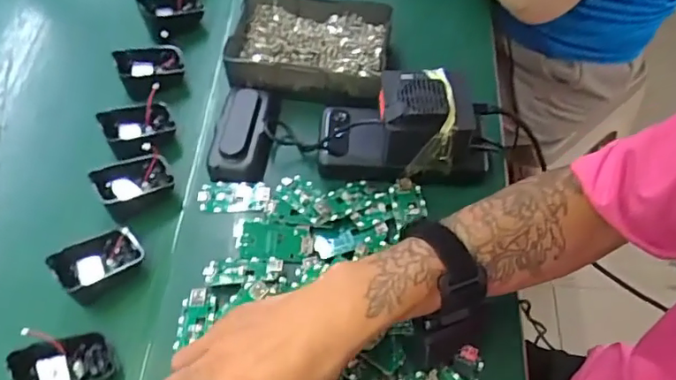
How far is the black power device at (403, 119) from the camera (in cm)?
48.9
